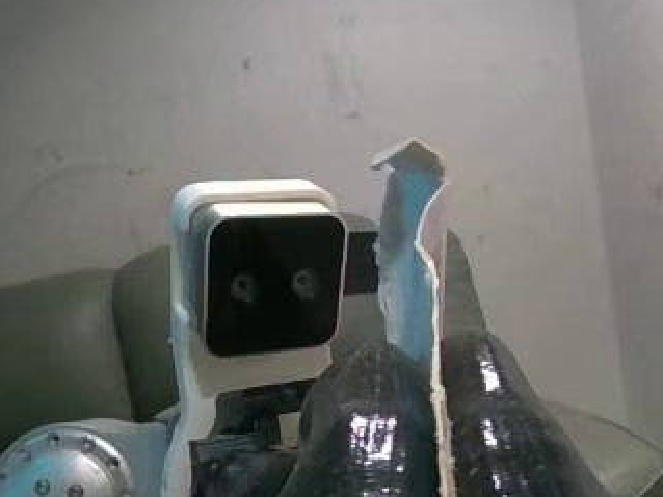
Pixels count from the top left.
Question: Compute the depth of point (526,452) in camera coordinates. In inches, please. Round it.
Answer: It's 3 in away.

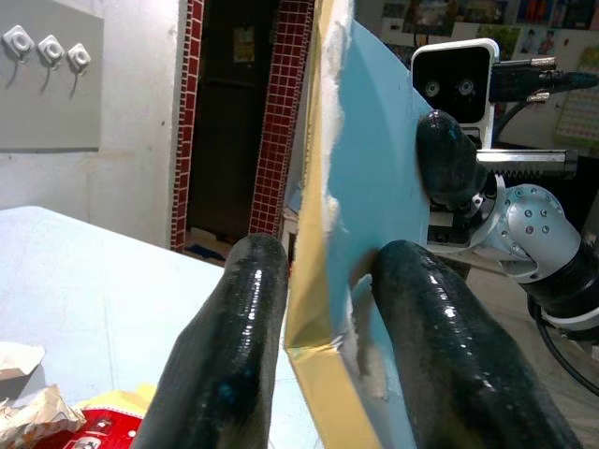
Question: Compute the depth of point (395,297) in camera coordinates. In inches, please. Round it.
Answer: It's 3 in away.

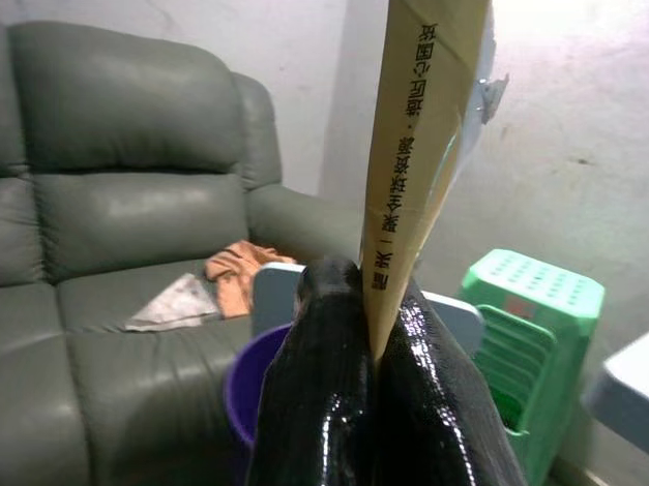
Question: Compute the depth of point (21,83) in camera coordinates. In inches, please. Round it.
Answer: It's 35 in away.

